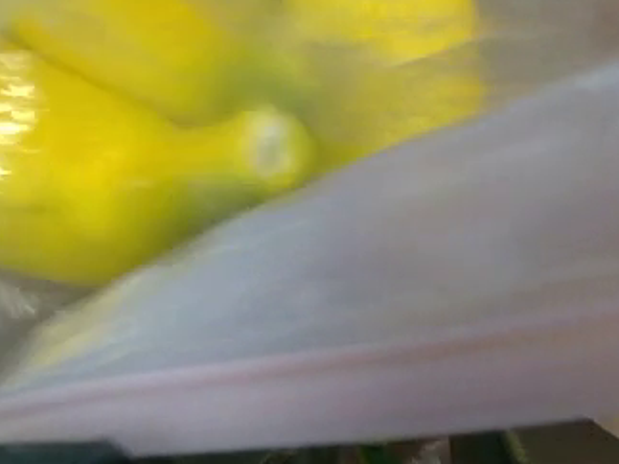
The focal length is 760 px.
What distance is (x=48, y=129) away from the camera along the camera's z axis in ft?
0.495

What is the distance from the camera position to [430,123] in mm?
148

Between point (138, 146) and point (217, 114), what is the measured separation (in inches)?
0.68

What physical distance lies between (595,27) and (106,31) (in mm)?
104

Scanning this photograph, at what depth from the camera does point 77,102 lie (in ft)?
0.512

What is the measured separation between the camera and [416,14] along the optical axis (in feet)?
0.504

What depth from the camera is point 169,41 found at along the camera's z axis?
0.160m

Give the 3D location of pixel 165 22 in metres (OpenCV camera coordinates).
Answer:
(-0.030, -0.044, 0.161)

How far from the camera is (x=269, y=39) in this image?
160 millimetres

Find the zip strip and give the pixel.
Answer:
[407,353]

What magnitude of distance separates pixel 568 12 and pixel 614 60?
0.049ft

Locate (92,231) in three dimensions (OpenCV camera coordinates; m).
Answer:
(-0.040, 0.000, 0.148)

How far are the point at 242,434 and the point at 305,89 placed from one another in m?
0.088

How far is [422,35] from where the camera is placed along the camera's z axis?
0.153 metres

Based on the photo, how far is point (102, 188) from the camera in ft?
0.482
